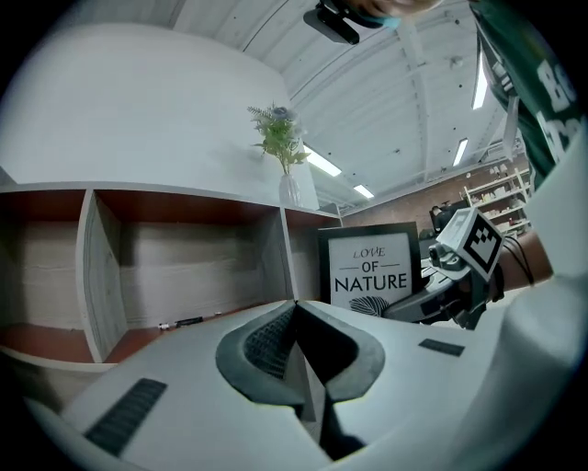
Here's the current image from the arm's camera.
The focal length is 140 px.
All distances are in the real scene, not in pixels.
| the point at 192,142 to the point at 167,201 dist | 31 cm |
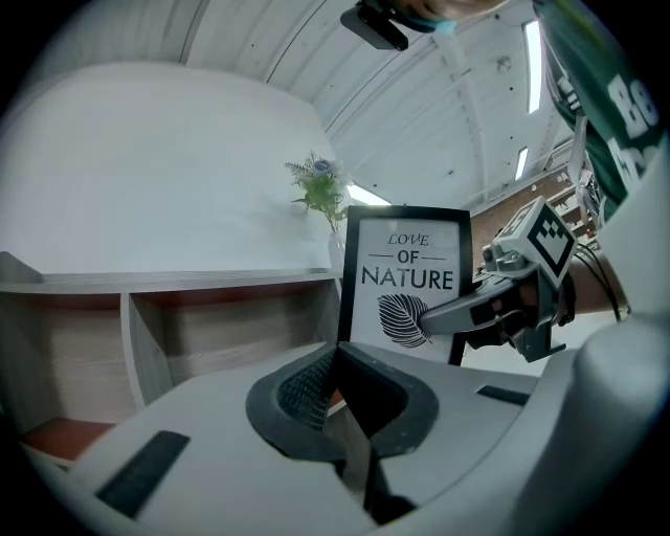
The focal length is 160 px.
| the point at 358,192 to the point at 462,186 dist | 334 cm |
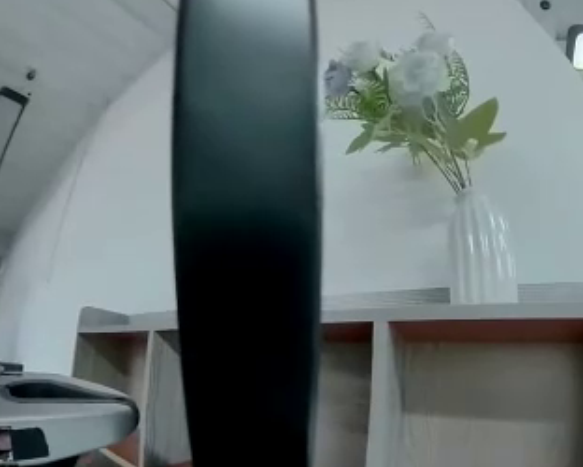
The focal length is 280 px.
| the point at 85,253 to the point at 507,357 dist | 152 cm |
